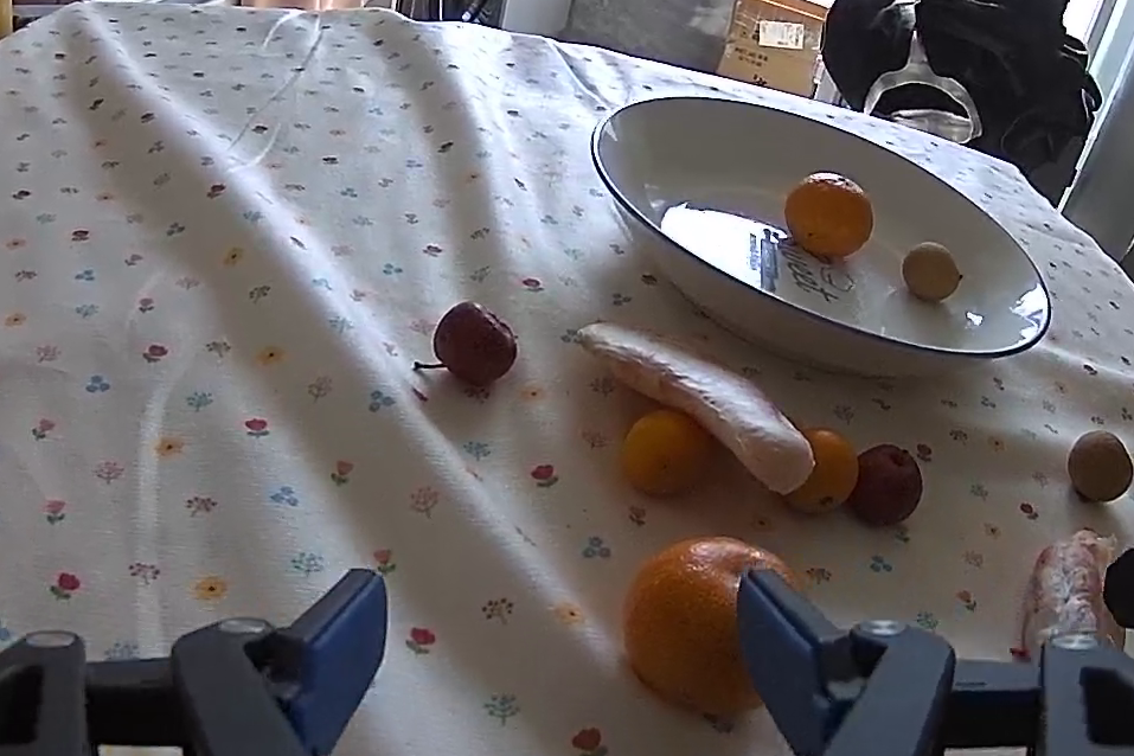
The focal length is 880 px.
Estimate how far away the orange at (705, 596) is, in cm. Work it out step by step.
Real size ≈ 3.9 cm
Opposite edges: (679, 704), (720, 538)
Apparent size = √((720 - 679)² + (704 - 538)²) = 171 px
Depth = focal length × real size / apparent size = 880 × 3.9 / 171 = 20.1 cm
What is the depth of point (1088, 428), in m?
0.342
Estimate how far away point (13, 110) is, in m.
0.352
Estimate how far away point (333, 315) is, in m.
0.270
